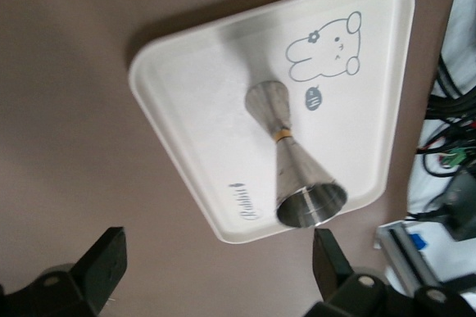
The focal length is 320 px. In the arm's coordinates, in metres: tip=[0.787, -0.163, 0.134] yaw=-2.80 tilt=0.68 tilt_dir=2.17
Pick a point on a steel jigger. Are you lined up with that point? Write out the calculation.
Steel jigger: at (290, 165)
Where the gripper would land if it went straight down: (191, 92)
Gap right in the image: about 0.056 m
Gap up in the image: about -0.004 m
Image right, in the arm's axes = (cos(yaw), sin(yaw)) = (cos(-2.80), sin(-2.80)) = (-0.942, -0.335)
Image up, in the arm's axes = (-sin(yaw), cos(yaw)) = (0.335, -0.942)
Move = gap right * image right + gap up * image up = 0.056 * (-0.942, -0.335) + (-0.004) * (0.335, -0.942) = (-0.054, -0.015) m
New position = tip + move = (0.787, -0.163) + (-0.054, -0.015) = (0.733, -0.178) m
Length of the move = sqrt((-0.054)^2 + (-0.015)^2) = 0.056 m
Lined up (within 0.02 m)? 0.056 >= 0.02, so no
